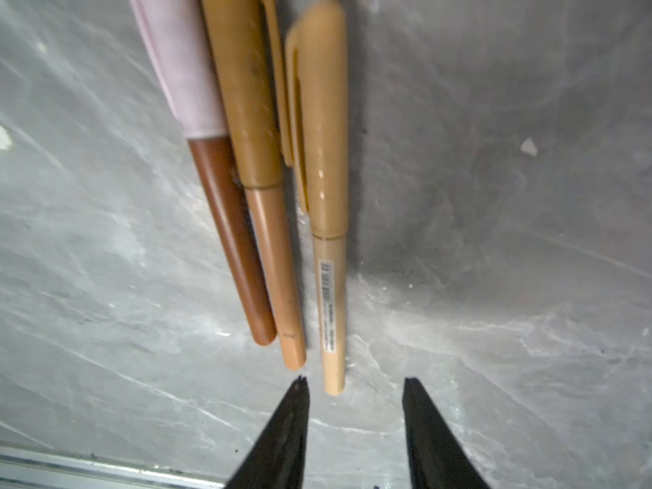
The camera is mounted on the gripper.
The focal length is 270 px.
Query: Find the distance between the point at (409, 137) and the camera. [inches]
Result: 3.3 in.
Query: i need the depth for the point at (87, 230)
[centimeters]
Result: 11.6 cm.
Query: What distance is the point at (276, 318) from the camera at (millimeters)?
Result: 114 mm.
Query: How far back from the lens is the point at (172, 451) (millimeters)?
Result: 185 mm.
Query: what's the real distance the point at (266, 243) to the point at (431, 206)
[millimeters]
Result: 59 mm.
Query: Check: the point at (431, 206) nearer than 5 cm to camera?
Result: No.
